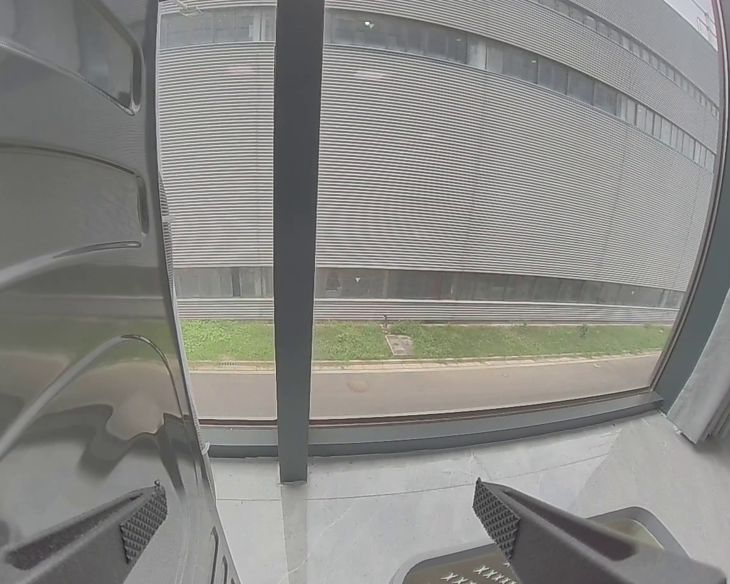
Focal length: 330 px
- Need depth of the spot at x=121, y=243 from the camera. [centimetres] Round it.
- 16 centimetres
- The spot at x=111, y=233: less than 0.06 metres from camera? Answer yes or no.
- no
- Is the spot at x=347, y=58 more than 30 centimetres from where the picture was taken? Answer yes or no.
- yes
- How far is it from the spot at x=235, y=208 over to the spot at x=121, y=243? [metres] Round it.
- 0.45 metres
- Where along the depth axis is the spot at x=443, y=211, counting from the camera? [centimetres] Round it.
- 70 centimetres
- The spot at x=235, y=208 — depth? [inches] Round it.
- 23 inches
